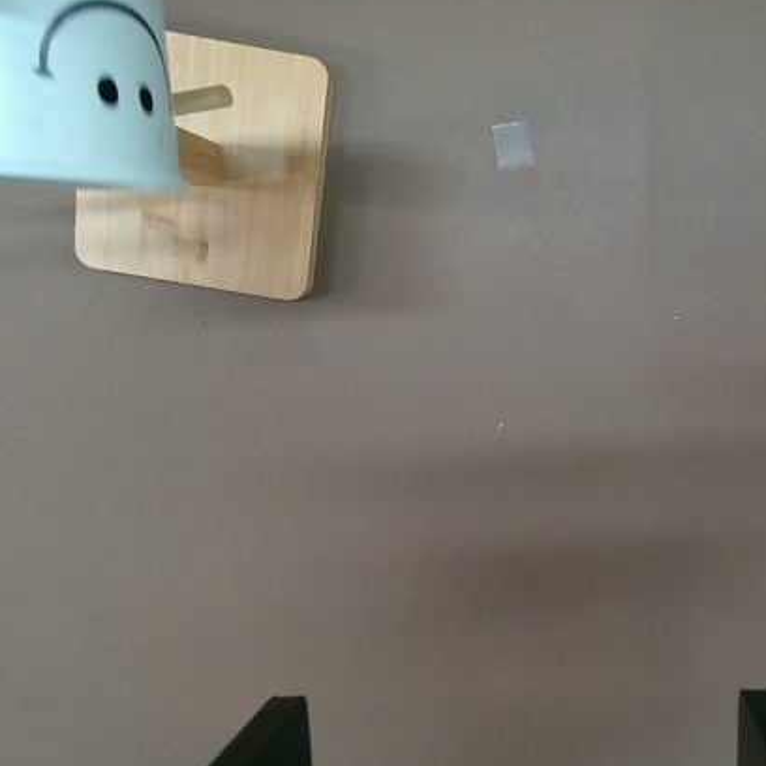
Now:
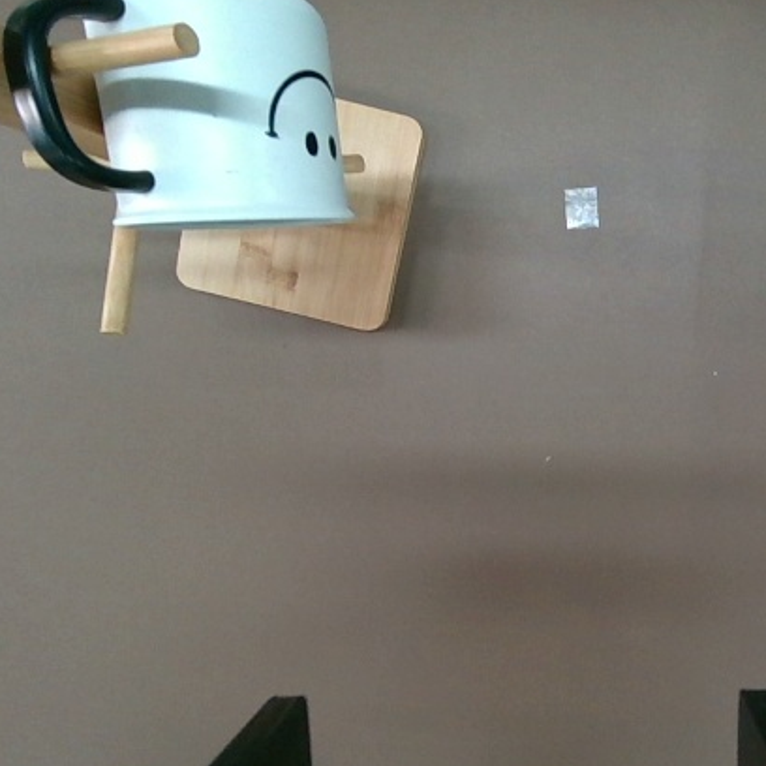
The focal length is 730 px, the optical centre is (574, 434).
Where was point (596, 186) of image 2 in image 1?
[526, 120]
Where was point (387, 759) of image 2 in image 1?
[358, 761]
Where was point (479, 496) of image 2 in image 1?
[429, 473]
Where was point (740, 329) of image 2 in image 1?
[700, 267]
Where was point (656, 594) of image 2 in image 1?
[630, 565]
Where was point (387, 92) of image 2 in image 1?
[286, 32]
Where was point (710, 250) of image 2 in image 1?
[659, 182]
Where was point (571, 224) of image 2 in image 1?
[503, 165]
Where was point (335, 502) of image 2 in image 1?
[274, 490]
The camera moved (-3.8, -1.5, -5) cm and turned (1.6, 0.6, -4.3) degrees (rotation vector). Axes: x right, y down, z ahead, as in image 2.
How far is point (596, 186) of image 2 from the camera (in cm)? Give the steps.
Same point in image 1: (526, 120)
Lens distortion: small
Corrected for the turn = (526, 120) rotated by (-1.6, -0.6, 4.3) degrees = (542, 141)
Shift in x = 542 - 596 = -54 px
Pixels from centre = 542 - 574 = -32 px
Depth = (focal length * move right - pixels from centre * move ahead) / shift = (730 * (-3.8) - (-32) * (-5)) / (-54) = (-2774 - 160) / (-54) = -2934 / (-54) = 54.3 cm
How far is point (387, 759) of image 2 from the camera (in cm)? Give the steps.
Same point in image 1: (358, 761)
Lens distortion: small
Corrected for the turn = (358, 761) rotated by (-1.6, -0.6, 4.3) degrees = (322, 769)
Shift in x = 322 - 387 = -65 px
Pixels from centre = 322 - 574 = -252 px
Depth = (focal length * move right - pixels from centre * move ahead) / shift = (730 * (-3.8) - (-252) * (-5)) / (-65) = (-2774 - 1260) / (-65) = -4034 / (-65) = 62.1 cm
